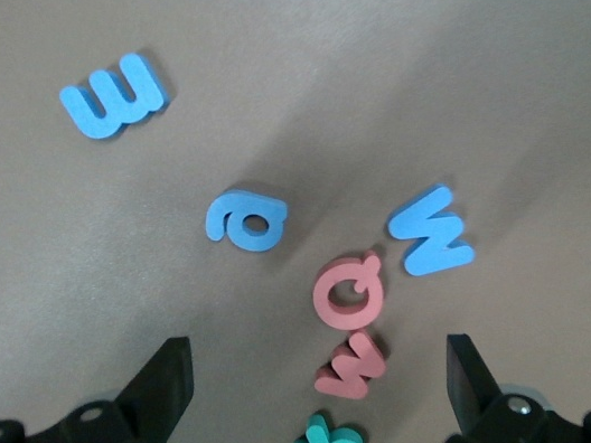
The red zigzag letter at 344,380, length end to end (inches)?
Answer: Roughly 1.3 in
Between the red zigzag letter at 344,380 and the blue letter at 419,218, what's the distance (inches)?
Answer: Roughly 3.4 in
